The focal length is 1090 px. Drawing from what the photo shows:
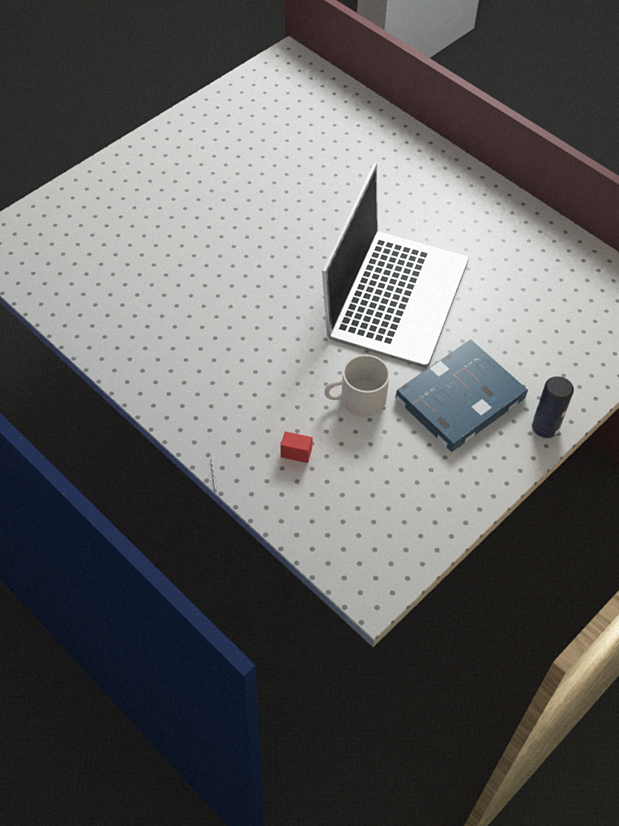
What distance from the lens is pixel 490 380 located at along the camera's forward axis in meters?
2.11

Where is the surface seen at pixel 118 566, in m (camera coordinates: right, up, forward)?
(-0.270, -0.217, 1.543)

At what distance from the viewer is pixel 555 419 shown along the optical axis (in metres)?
2.02

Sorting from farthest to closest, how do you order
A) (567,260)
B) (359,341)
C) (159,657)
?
(567,260)
(359,341)
(159,657)

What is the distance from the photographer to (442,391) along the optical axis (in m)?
2.09

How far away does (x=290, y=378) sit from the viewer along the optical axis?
84.25 inches

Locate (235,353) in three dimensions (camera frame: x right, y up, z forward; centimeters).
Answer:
(-14.7, 11.8, 217.2)

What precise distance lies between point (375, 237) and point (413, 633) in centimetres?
90.9

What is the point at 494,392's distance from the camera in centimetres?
209.4

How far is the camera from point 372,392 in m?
2.03

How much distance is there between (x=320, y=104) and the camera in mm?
2595

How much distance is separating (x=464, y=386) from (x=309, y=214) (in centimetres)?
56.5

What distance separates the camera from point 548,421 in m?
2.02

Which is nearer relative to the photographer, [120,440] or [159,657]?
[159,657]

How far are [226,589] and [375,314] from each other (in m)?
0.78

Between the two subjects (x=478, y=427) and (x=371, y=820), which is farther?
(x=371, y=820)

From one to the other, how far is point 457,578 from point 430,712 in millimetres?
336
